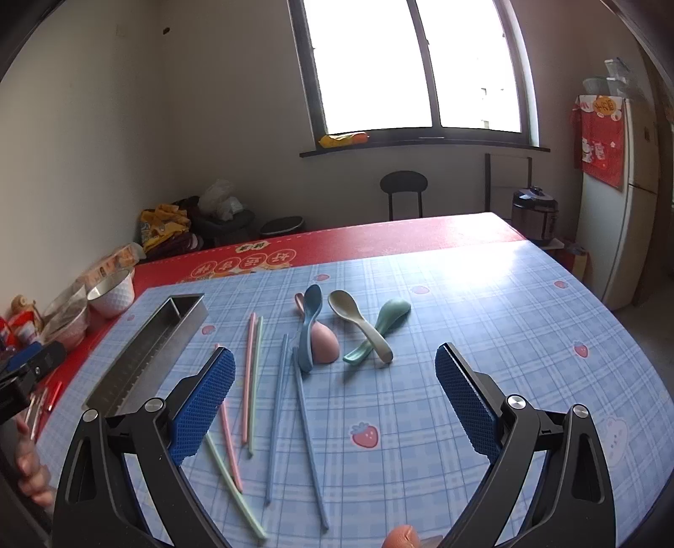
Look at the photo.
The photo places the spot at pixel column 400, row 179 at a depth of 1207 mm.
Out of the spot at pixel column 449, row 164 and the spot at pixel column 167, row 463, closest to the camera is the spot at pixel column 167, row 463.
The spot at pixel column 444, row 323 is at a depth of 320 mm.
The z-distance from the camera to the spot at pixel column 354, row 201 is 1346 mm.
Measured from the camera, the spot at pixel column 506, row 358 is 244 mm away.
